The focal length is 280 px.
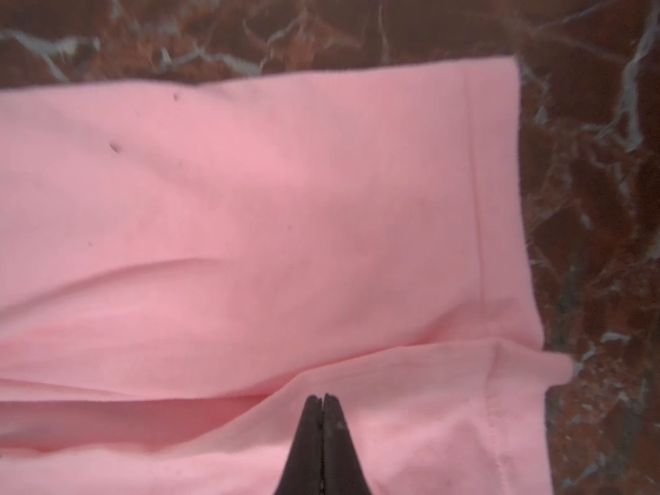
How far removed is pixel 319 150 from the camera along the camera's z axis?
0.127 metres

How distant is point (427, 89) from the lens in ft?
0.433

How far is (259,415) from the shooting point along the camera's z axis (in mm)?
113

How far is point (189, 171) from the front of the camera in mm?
120

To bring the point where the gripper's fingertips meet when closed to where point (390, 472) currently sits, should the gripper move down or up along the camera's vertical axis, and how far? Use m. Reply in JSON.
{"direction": "down", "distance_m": 0.039}

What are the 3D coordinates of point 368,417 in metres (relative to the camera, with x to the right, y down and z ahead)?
(0.016, 0.069, 0.122)

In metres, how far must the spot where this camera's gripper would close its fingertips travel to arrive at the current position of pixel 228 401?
0.044

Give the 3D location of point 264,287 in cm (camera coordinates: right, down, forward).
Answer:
(-2.9, 1.6, 12.0)

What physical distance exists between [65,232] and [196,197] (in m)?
0.054

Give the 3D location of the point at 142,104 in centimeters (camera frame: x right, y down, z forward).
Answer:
(-8.3, -5.9, 11.9)

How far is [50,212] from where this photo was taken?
0.366 feet

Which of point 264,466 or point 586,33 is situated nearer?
point 264,466

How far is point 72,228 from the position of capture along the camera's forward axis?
0.366ft

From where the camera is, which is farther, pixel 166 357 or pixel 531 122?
pixel 531 122

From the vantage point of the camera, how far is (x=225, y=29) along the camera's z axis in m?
0.125

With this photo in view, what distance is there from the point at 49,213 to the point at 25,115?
1.66 inches

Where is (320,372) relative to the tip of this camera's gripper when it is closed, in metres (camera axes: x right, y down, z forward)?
(0.001, -0.001, 0.024)

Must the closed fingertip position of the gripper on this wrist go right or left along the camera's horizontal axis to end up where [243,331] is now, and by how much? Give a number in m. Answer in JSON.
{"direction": "left", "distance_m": 0.032}

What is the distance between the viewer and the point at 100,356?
11.0 centimetres

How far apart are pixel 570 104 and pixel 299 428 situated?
0.596ft

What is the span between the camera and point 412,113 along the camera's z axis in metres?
0.130

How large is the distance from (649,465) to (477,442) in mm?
90

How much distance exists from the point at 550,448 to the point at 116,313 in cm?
20.2

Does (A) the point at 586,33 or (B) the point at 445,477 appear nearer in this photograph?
(B) the point at 445,477

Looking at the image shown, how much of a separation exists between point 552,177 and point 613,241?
4.2 centimetres
